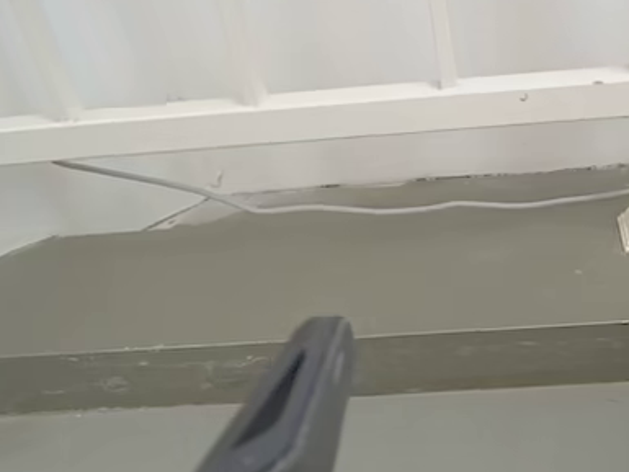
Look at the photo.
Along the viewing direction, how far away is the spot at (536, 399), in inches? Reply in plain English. That's 29.2in.
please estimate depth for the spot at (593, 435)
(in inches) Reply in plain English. 27.0in, roughly.
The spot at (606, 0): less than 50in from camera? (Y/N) Y
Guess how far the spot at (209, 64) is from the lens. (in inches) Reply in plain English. About 42.3in.
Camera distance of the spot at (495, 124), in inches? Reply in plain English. Maybe 30.6in.
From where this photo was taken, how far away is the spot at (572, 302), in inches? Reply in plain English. I'd estimate 29.6in.
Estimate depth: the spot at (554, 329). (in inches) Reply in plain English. Maybe 28.6in.
